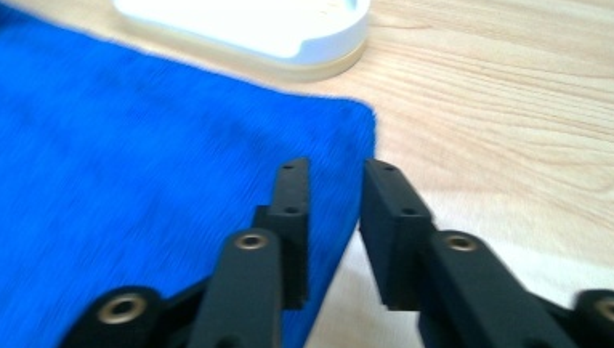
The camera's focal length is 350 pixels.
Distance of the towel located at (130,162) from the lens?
Close to 6.4 inches.
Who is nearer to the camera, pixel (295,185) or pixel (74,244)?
Pixel (295,185) sits closer.
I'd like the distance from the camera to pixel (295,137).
It's about 6.5 inches away.
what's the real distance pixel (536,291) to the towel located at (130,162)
Around 6.9 inches, point to point.
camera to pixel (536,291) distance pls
4.7 inches or so.
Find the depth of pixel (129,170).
6.3 inches, roughly.
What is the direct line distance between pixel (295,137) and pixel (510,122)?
About 4.0 inches.
